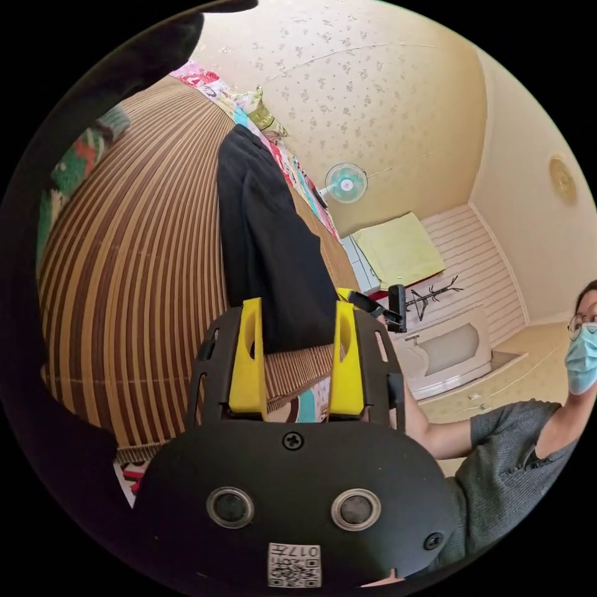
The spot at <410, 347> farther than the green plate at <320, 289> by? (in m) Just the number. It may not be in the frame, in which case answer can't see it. can't see it
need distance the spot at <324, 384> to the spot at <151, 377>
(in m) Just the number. 0.323
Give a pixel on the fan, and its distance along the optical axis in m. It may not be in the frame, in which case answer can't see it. <346, 181>, 1.473 m
